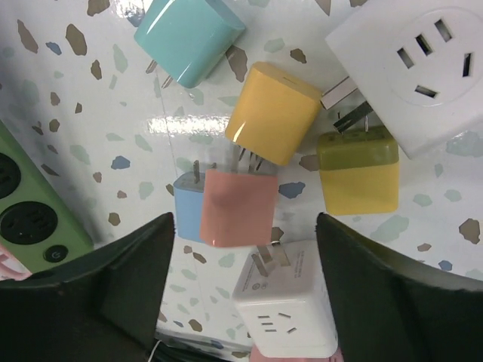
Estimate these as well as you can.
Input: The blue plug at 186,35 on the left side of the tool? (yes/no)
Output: Yes.
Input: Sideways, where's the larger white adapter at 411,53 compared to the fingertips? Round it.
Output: It's 6 centimeters to the right.
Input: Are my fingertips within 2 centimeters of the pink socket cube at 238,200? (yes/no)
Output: No.
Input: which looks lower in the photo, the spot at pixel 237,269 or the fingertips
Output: In the photo, the spot at pixel 237,269 appears lower than the fingertips.
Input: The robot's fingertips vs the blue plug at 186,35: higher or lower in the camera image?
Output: The robot's fingertips are lower in the camera image.
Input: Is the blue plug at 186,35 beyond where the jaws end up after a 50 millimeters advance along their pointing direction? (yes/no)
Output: Yes.
